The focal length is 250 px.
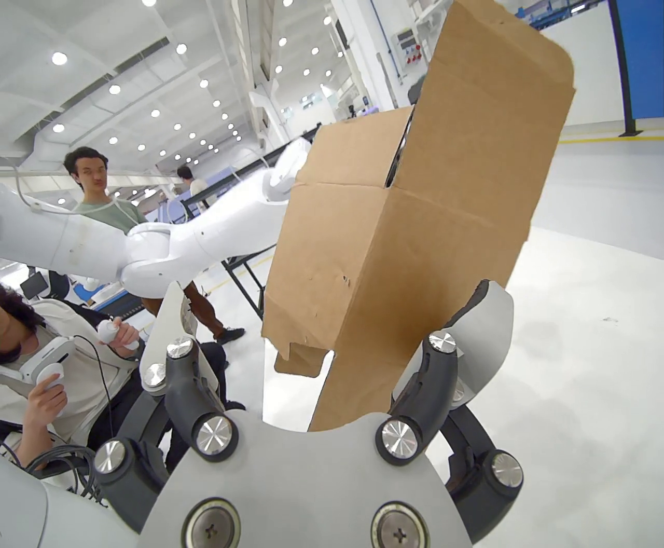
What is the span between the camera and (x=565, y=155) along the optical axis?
2.013m

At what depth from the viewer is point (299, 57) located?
4804mm

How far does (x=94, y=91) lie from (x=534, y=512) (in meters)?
5.466

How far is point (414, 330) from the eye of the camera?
12.1cm

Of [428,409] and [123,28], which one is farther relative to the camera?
[123,28]

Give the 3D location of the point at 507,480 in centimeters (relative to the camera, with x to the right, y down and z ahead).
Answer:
(5.2, 5.8, 6.1)

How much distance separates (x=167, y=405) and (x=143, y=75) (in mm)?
5421

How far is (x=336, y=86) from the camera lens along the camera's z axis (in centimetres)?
500.7

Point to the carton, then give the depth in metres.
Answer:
[395,234], 0.106 metres

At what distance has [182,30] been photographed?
3.342 m

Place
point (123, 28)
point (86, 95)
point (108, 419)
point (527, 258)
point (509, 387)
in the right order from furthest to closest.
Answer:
point (86, 95), point (123, 28), point (108, 419), point (527, 258), point (509, 387)

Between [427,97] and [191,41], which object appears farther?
[191,41]

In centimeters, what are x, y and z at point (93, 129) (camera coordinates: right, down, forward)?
(-383.2, -233.0, 403.9)

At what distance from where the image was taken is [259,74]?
4964 millimetres

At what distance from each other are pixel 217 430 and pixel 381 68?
409.4 cm

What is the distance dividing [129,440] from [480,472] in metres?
0.099

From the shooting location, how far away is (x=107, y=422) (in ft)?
2.469

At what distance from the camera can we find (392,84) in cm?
320.7
